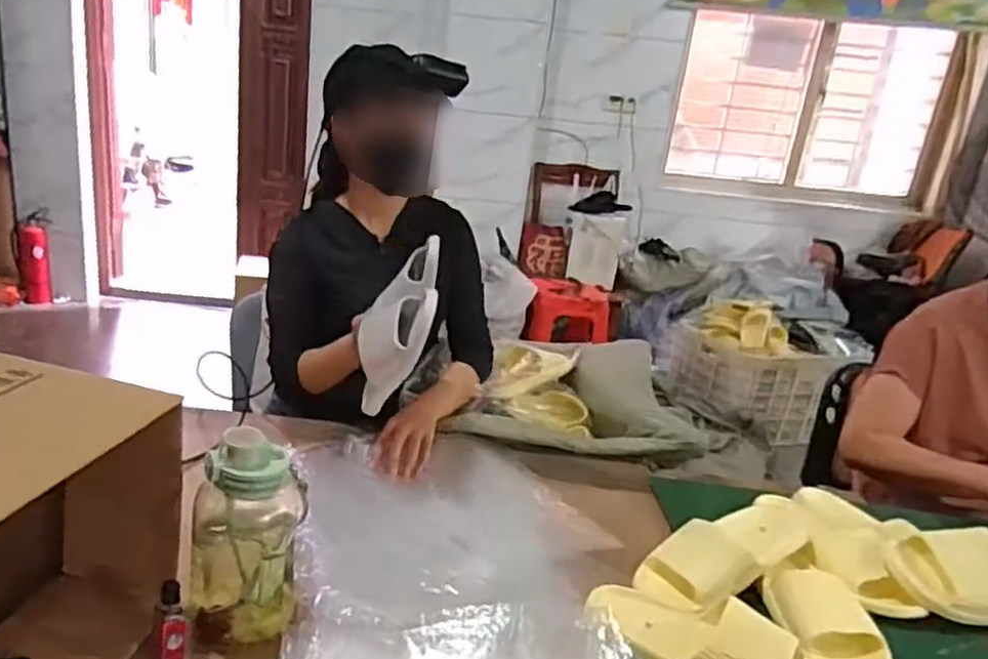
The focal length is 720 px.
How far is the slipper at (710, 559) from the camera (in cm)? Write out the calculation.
Edge pixels: (655, 598), (791, 501)
Physical size across the view ≈ 21.5 cm
Size in pixels = sqrt((791 - 655)^2 + (598 - 501)^2) = 167 px
Distance = focal length * physical size / size in pixels = 720 * 21.5 / 167 = 92.7 cm
